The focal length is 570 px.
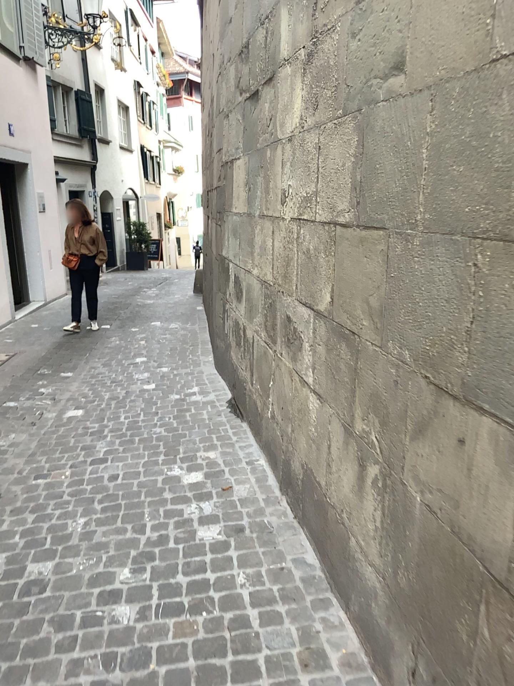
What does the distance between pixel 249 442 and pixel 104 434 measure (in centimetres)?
97

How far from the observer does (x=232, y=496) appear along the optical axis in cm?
290

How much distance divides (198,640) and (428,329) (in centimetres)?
134

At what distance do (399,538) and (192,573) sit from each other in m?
1.03

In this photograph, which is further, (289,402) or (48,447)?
(48,447)

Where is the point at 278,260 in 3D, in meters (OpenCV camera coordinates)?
(0.11, -0.38, 2.87)

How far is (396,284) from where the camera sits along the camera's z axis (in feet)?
5.29

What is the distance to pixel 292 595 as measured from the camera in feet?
7.09

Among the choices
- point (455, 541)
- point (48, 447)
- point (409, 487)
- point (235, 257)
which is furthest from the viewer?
point (235, 257)

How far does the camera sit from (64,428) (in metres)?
3.88

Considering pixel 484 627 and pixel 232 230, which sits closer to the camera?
pixel 484 627

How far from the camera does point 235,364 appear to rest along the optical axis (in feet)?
13.5

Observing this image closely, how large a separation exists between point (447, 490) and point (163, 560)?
1463mm

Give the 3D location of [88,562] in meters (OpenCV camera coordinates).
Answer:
(-0.70, 0.95, 2.40)

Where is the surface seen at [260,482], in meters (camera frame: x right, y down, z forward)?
(0.02, 0.78, 3.03)

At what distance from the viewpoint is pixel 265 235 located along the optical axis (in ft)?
10.2

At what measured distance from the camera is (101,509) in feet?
9.25

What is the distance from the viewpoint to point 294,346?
8.63 ft

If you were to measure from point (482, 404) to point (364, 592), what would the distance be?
3.21 feet

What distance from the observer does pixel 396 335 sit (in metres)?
1.61

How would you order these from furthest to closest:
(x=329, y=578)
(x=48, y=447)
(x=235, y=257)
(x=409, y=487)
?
(x=235, y=257) → (x=48, y=447) → (x=329, y=578) → (x=409, y=487)

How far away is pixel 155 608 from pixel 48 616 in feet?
1.27
